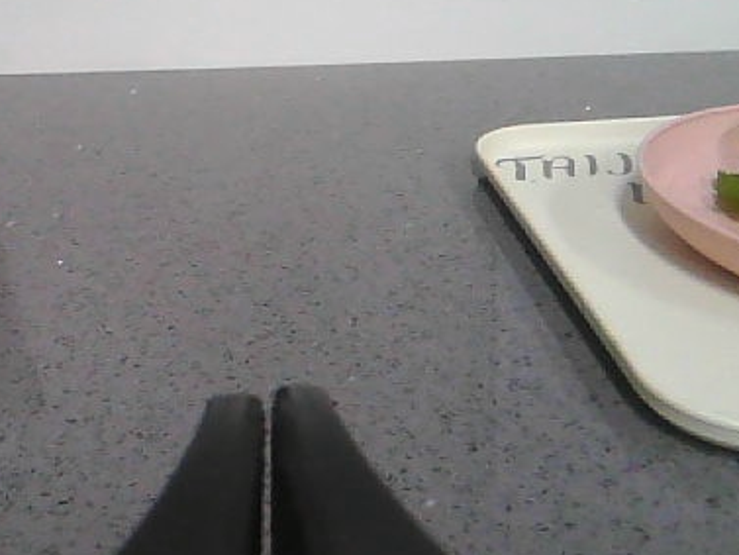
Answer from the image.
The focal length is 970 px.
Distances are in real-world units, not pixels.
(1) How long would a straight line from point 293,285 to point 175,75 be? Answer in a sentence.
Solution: Point 293,285 and point 175,75 are 33.3 centimeters apart.
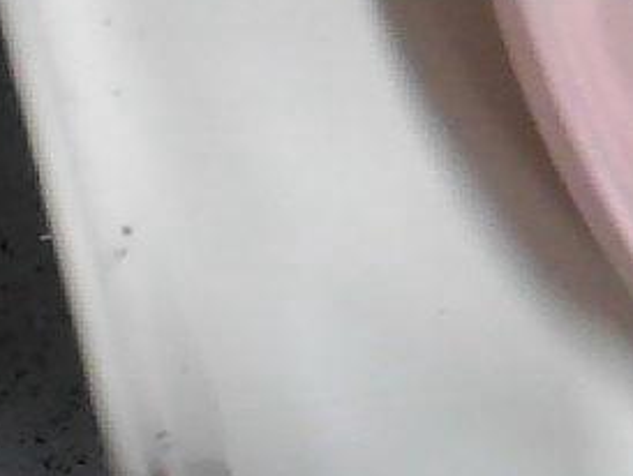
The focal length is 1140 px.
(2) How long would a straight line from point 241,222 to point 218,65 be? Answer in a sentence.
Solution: Point 241,222 and point 218,65 are 1.9 centimeters apart.
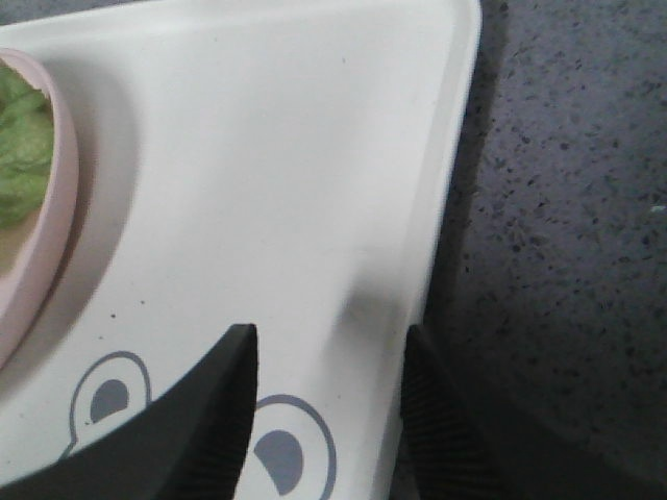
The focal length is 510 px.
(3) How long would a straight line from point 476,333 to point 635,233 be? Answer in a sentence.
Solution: Point 476,333 and point 635,233 are 4.9 centimeters apart.
